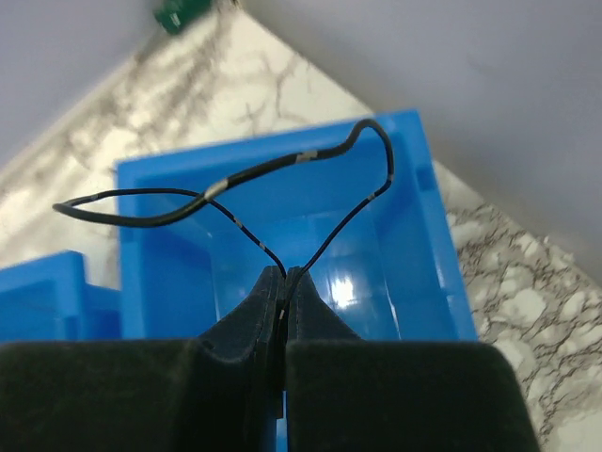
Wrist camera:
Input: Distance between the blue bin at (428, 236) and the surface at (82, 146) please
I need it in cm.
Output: 30 cm
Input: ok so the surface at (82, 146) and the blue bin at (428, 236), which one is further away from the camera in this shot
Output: The surface at (82, 146)
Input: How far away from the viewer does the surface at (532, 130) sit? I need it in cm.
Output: 23 cm
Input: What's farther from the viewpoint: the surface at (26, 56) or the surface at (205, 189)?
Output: The surface at (26, 56)
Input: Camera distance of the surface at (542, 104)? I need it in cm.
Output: 21 cm
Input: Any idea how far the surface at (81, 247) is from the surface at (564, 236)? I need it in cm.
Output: 37 cm
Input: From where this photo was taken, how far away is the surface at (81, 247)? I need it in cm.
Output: 29 cm
